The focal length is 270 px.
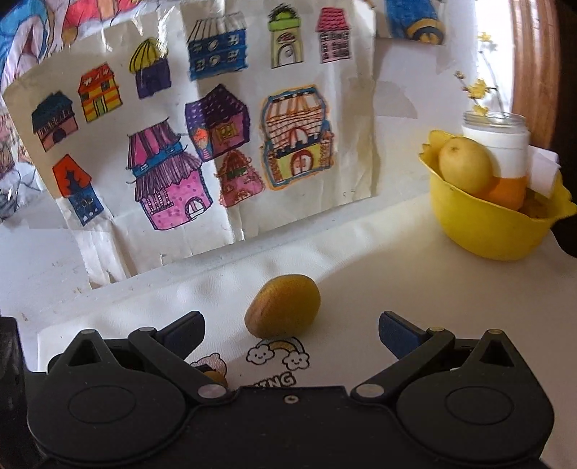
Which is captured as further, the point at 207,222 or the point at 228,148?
the point at 207,222

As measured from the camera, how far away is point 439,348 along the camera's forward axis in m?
0.073

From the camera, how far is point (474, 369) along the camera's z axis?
57 mm

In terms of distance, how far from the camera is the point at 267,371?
222 mm

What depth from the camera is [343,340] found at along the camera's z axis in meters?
0.234

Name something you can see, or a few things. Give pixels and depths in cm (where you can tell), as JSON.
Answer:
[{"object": "yellow bowl", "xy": [486, 227], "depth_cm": 22.0}, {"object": "pale round fruit", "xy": [463, 164], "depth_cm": 19.8}, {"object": "glass jar", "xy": [496, 144]}]

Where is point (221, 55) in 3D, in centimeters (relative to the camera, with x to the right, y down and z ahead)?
(-6.2, -17.3, 19.1)

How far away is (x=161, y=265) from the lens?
0.281m

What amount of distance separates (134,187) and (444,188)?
319 mm

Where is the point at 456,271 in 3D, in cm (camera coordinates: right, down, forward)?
(18.7, 2.6, 26.5)

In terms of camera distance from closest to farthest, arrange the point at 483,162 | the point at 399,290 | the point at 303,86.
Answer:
the point at 483,162, the point at 303,86, the point at 399,290

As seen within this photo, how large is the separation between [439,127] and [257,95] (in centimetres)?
26.1

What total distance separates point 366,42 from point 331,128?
11.2 cm

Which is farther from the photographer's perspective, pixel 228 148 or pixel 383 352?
pixel 228 148

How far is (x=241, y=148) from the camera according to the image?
25.2 cm

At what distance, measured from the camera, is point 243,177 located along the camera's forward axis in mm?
269

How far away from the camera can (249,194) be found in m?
0.282

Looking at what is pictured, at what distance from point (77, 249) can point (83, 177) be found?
0.097 meters
